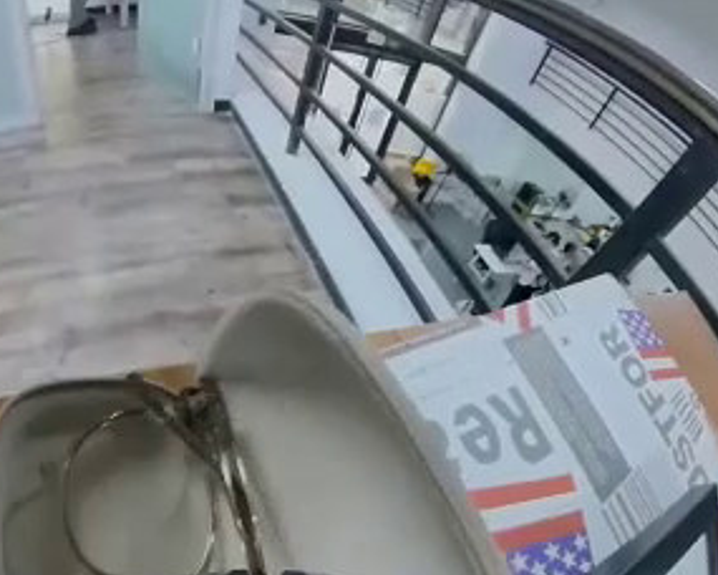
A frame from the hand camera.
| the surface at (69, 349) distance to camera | 0.875 m |
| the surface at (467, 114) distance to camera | 7.068 m |
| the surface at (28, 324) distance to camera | 0.869 m |
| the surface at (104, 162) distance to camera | 1.469 m |
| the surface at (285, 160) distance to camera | 1.767 m |
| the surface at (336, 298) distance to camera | 1.310 m |
